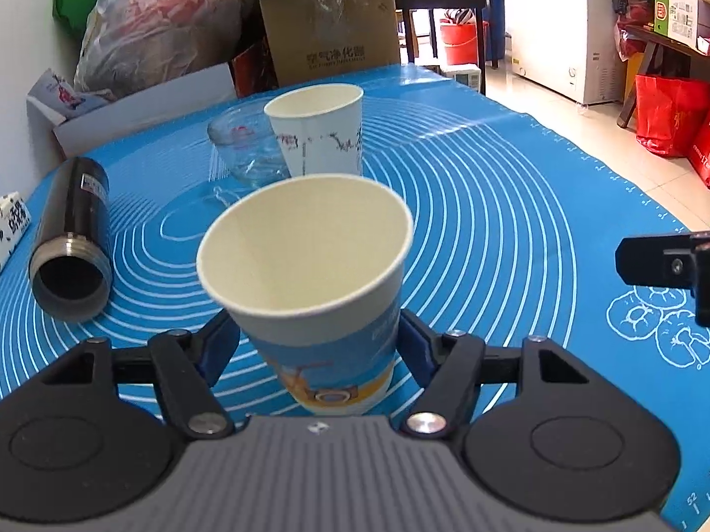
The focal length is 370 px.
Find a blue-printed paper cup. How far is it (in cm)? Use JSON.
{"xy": [313, 281], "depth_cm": 14.4}
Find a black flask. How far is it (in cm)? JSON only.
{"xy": [70, 234], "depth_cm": 20.7}
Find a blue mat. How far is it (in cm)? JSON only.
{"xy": [491, 211], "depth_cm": 23.9}
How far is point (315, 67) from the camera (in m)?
0.635
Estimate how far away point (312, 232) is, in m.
0.140
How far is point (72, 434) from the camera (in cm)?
4.8
